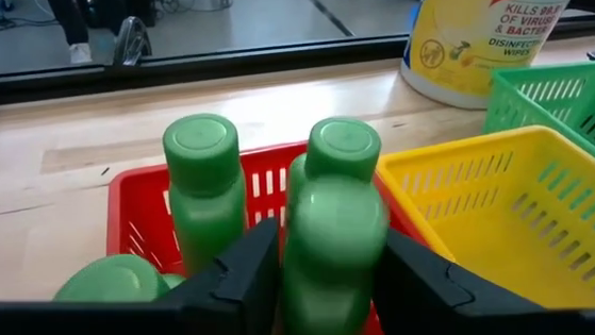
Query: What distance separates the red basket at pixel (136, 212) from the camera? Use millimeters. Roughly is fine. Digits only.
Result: 151
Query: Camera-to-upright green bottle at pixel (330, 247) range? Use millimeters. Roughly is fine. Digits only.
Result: 79
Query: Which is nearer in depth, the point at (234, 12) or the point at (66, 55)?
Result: point at (66, 55)
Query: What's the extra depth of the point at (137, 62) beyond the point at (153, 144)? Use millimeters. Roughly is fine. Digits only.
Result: 41
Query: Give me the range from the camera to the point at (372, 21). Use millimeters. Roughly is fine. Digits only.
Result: 3157
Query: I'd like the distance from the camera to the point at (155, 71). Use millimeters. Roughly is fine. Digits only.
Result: 298
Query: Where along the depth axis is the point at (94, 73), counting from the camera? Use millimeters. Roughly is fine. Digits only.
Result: 281
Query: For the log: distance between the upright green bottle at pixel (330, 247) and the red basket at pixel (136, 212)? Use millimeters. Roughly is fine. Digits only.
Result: 108
